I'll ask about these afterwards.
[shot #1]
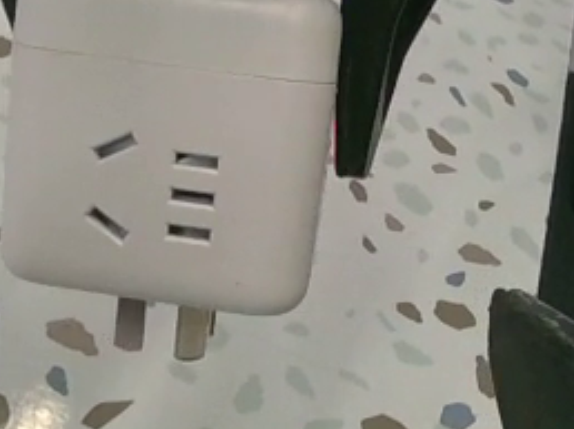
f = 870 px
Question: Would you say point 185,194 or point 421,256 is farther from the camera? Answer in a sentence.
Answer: It's point 421,256.

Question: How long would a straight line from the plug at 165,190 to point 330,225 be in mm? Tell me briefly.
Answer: Roughly 244 mm.

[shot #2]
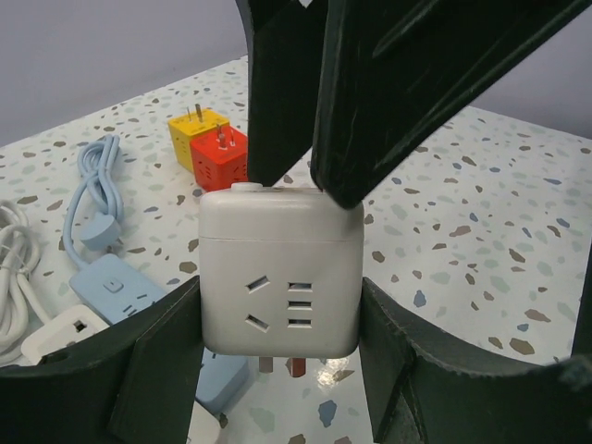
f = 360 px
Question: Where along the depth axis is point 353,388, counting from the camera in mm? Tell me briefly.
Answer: 272 mm.

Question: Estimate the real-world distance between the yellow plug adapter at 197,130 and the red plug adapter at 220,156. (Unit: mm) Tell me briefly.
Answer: About 63 mm, straight-line.

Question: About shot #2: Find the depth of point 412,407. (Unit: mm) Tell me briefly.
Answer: Estimated at 76 mm.

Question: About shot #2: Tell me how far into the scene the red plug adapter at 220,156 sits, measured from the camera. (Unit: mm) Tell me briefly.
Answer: About 396 mm from the camera.

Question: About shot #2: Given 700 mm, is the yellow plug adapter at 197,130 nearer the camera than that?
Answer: Yes.

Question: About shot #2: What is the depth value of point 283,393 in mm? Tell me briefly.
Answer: Close to 267 mm.

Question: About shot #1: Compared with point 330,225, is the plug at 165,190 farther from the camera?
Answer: No.

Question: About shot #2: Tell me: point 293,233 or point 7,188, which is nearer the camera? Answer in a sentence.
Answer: I'd say point 293,233.

